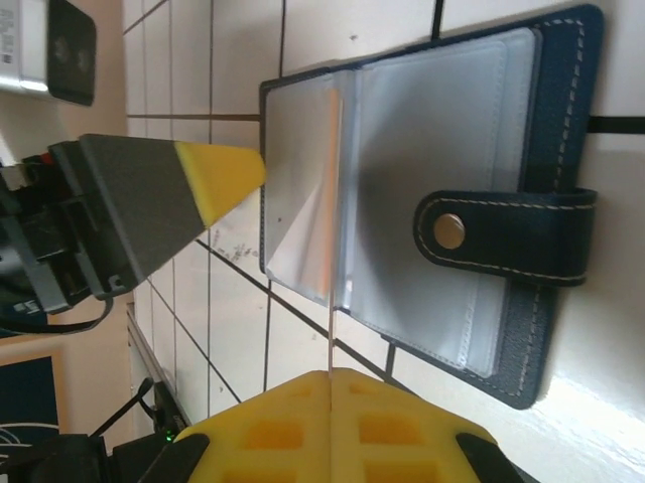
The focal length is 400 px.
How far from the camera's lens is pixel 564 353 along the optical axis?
0.103 metres

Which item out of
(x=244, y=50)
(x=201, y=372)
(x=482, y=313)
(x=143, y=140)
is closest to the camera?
(x=482, y=313)

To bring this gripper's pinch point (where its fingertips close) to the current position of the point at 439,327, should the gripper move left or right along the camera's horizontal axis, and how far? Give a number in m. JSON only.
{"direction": "right", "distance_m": 0.036}

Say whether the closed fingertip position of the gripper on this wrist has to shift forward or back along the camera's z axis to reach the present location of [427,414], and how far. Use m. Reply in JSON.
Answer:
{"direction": "back", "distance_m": 0.024}

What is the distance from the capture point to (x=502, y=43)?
0.335 feet

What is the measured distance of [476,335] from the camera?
0.384ft

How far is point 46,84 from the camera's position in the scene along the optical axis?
17.0cm

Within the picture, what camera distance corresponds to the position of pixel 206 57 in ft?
0.942

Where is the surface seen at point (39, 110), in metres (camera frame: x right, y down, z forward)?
(-0.132, -0.063, 0.183)

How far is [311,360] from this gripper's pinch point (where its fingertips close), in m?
0.116

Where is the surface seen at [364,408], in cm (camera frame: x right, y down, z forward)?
(0.8, 2.9, 7.1)

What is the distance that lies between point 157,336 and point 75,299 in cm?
35.9

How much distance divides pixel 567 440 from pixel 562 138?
0.257 ft

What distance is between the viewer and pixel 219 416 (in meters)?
0.070

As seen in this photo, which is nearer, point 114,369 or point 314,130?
point 314,130

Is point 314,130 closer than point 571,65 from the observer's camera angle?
No

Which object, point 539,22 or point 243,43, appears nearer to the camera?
point 539,22

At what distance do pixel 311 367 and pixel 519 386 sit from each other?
0.385 ft

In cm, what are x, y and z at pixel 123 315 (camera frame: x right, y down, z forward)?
(-32.9, 11.6, 65.5)

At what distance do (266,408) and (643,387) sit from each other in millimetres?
86

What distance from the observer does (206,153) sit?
161mm

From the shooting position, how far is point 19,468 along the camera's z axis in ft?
1.097

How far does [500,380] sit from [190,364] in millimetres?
337

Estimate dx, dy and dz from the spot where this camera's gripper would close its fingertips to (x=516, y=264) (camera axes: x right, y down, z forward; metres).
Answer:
(0.046, -0.030, 0.004)

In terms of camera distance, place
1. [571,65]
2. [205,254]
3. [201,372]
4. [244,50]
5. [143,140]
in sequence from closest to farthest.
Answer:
1. [571,65]
2. [143,140]
3. [244,50]
4. [205,254]
5. [201,372]

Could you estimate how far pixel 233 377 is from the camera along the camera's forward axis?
0.981 ft

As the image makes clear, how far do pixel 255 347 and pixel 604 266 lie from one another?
0.211 meters
